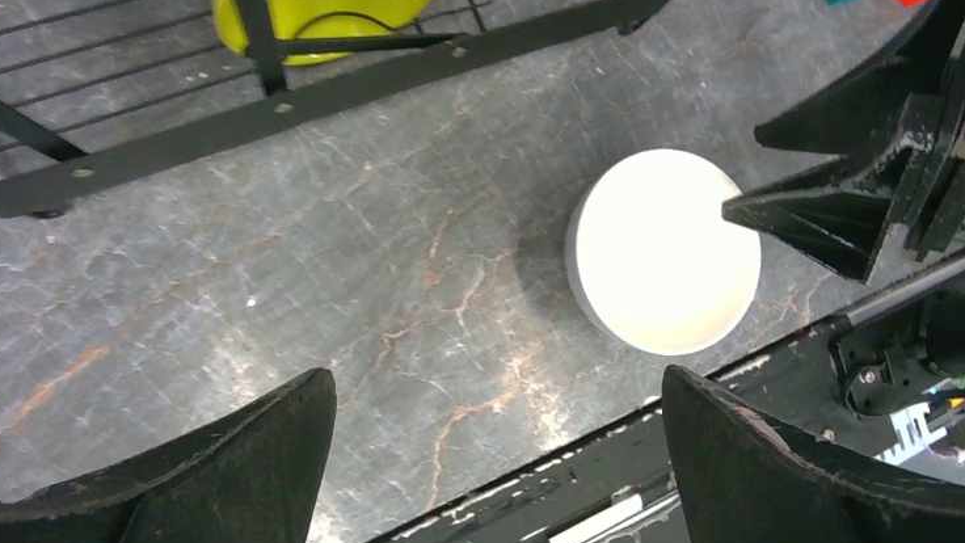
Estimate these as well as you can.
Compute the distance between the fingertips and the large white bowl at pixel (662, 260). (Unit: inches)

~9.4 inches.

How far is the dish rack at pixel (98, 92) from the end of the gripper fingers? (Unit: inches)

~12.0 inches.

